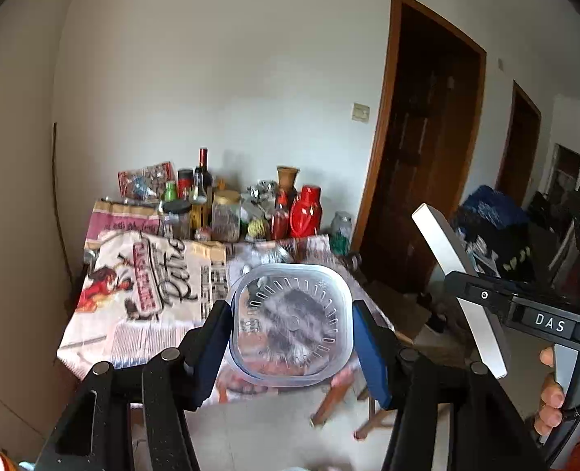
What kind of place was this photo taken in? It was taken indoors, in a room with plain pale walls and a light floor.
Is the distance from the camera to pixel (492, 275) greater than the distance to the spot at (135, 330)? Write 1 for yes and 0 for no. 1
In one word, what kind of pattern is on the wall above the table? Plain
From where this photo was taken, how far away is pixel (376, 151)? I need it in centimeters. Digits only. 115.2
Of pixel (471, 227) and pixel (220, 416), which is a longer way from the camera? pixel (471, 227)
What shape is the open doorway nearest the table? A tall rectangle
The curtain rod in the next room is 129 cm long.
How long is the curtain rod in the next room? 129 cm
